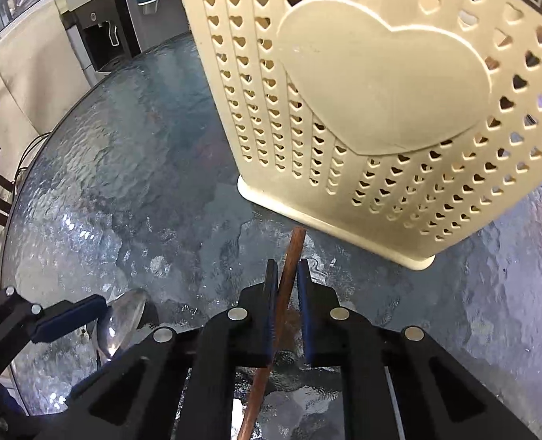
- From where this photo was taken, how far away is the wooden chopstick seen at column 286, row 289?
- 0.117 m
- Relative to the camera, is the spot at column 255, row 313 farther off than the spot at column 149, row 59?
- no
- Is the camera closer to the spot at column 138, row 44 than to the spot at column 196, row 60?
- no
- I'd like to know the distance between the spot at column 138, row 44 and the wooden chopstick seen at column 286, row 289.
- 0.799 m
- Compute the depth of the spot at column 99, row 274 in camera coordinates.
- 0.138 m
